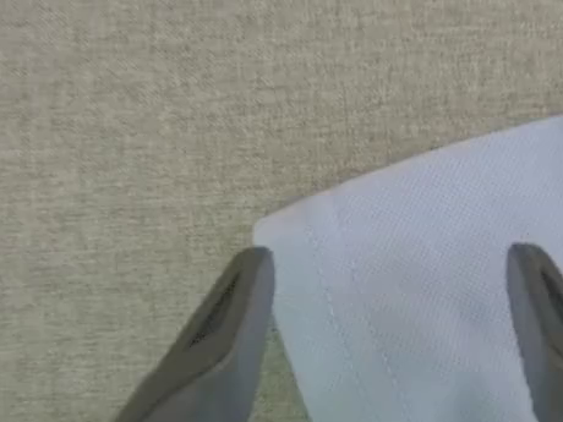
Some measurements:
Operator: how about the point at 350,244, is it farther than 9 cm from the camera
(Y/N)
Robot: Y
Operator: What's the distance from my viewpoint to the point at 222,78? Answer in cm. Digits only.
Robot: 15.0
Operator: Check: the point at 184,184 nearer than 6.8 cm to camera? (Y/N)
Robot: N
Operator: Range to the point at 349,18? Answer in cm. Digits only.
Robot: 14.6
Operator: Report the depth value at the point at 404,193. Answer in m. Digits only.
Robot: 0.139
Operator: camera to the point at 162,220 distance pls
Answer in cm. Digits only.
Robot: 15.0
